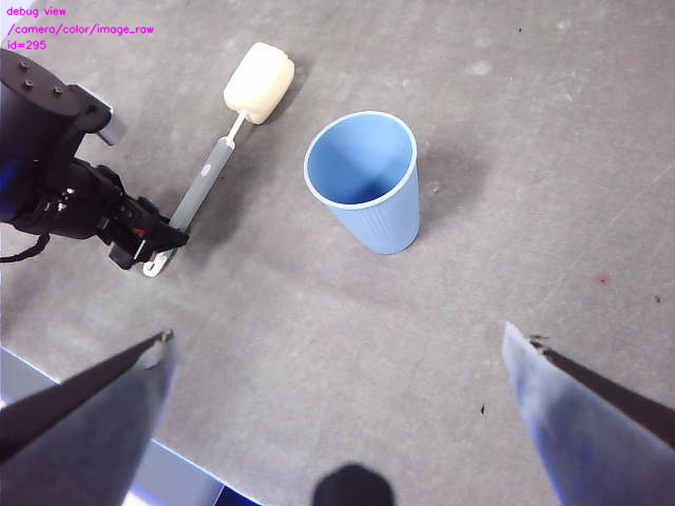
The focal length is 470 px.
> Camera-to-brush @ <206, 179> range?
The depth is 50.4 cm.
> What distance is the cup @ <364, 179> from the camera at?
About 41.1 cm.
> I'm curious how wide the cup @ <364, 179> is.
I'd say 7.9 cm.
